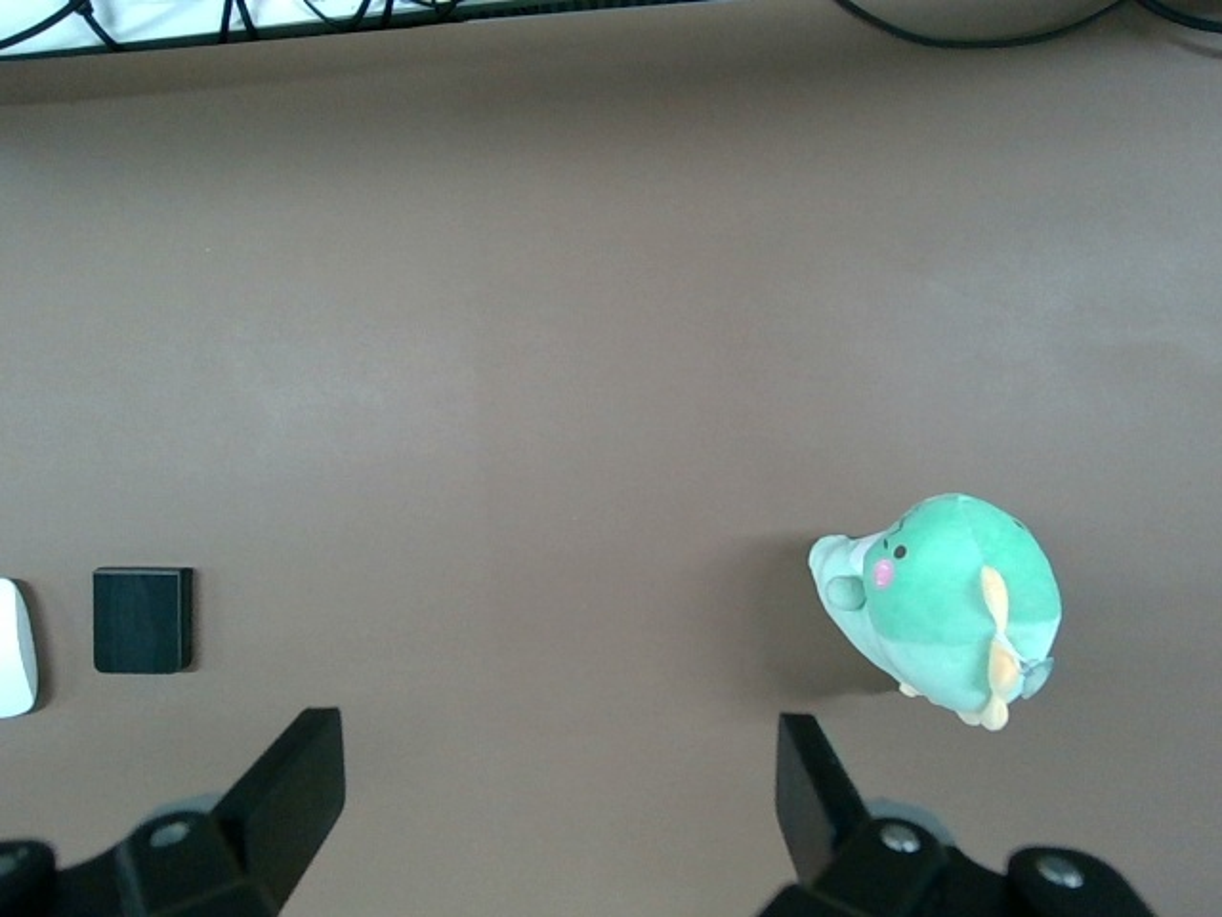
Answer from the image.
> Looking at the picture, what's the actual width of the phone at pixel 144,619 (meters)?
Roughly 0.078 meters.
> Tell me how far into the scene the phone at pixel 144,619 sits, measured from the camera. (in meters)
It's 0.585 meters away.
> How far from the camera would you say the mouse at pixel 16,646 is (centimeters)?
Around 58.6 centimeters.
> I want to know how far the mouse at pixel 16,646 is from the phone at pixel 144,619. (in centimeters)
Looks like 10.5 centimeters.
